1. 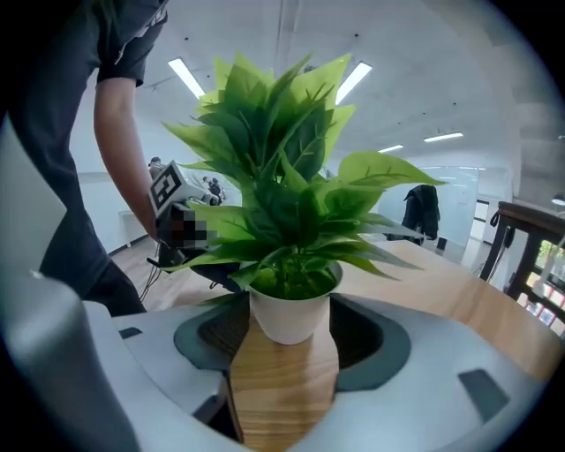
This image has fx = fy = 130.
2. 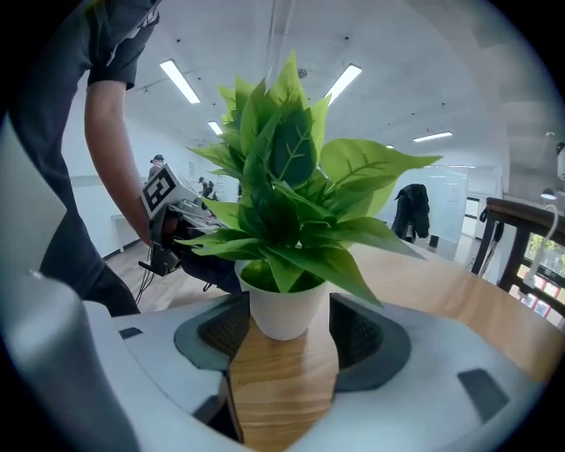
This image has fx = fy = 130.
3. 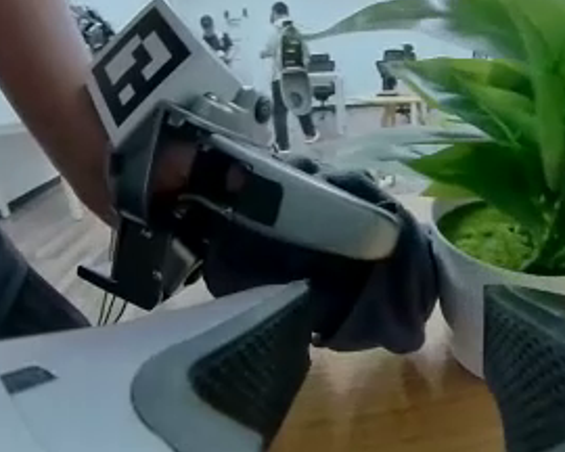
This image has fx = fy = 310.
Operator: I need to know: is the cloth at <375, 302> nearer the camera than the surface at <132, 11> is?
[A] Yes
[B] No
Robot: A
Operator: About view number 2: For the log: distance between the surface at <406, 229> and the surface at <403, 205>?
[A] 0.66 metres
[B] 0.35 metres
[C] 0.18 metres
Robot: B
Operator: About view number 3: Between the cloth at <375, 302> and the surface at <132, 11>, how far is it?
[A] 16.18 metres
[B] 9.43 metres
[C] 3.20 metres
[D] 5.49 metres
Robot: D
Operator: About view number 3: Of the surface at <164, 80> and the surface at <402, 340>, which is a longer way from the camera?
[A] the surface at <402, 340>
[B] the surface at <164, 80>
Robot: A
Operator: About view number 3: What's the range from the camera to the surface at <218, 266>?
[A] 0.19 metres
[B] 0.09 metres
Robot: A
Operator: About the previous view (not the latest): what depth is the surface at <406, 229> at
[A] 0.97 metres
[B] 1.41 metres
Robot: B
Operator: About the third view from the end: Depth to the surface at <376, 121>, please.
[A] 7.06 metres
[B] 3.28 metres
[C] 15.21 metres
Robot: B
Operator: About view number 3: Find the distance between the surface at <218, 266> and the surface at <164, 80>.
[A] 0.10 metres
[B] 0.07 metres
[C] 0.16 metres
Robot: A
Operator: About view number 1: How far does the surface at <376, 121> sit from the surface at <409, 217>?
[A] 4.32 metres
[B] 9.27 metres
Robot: A
